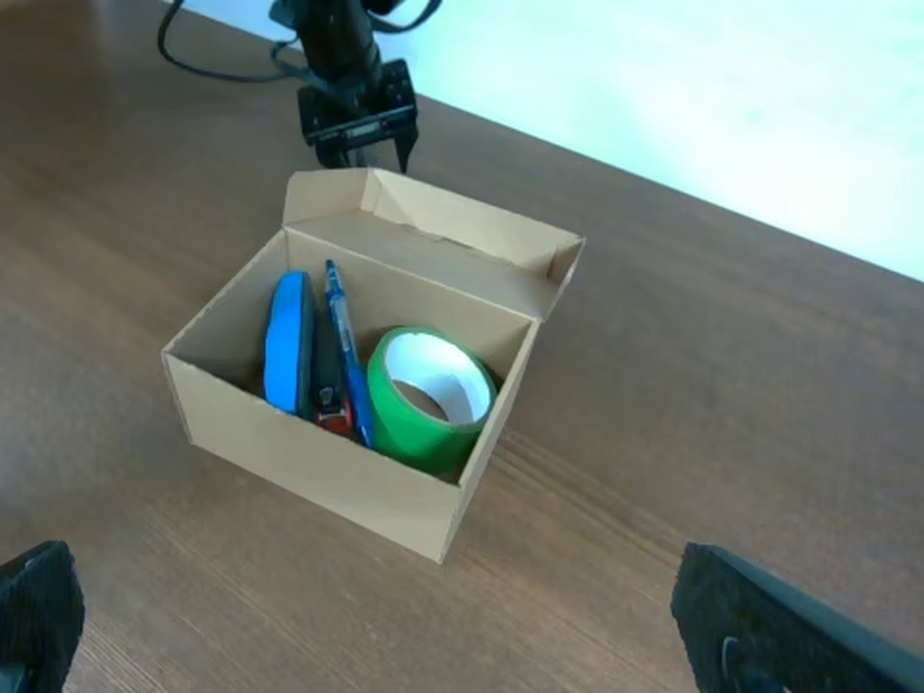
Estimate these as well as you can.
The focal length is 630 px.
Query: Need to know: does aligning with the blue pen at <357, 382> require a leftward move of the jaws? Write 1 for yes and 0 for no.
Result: 1
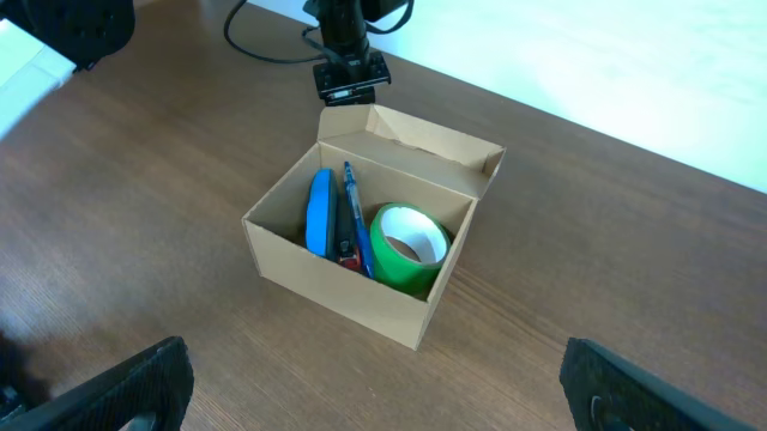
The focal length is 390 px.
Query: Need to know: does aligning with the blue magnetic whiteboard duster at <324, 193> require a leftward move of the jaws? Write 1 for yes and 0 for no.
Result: 1
